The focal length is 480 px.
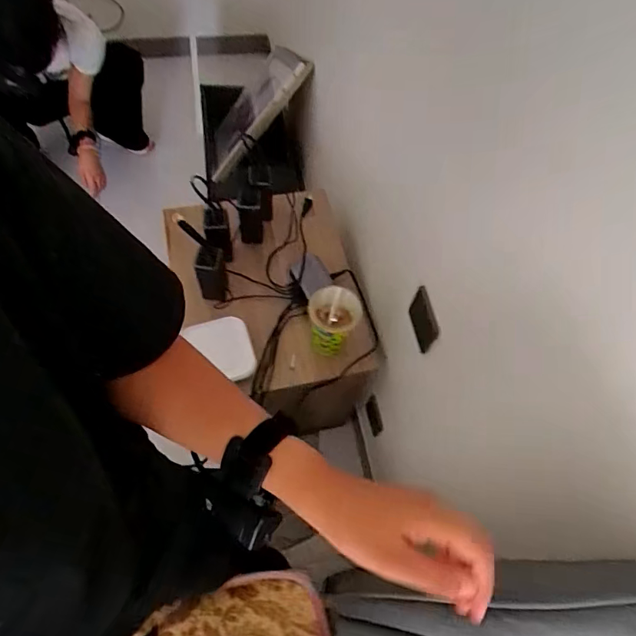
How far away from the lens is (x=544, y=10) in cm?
40.6

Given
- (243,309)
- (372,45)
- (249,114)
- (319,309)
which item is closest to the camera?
(372,45)

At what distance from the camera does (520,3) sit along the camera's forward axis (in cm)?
38.3

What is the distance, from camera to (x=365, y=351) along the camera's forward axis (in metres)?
0.972

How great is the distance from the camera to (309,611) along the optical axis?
82.6 cm

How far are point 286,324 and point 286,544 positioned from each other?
62.1 centimetres

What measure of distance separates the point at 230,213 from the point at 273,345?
0.281 meters

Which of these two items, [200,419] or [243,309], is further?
[243,309]

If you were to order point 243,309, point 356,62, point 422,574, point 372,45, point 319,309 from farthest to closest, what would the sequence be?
1. point 243,309
2. point 319,309
3. point 356,62
4. point 372,45
5. point 422,574

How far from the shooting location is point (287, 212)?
1.053 metres

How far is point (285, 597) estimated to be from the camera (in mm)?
841

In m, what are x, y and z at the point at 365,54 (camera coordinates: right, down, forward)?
(0.061, -0.341, 0.615)

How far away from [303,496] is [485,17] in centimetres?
40.4

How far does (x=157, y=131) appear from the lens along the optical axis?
152.4cm

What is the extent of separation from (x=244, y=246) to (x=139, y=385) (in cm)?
72.5

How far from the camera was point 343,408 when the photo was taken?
1.212m

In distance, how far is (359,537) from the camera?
1.034ft

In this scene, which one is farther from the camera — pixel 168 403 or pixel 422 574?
pixel 168 403

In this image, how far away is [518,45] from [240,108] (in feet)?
4.211

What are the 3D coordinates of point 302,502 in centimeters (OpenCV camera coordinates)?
(-1.1, 12.9, 33.2)

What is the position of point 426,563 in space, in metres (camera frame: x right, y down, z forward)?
(0.070, 0.159, 0.307)

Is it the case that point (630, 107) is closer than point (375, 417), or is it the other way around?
point (630, 107)

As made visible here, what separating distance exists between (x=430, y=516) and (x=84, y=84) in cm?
150.8
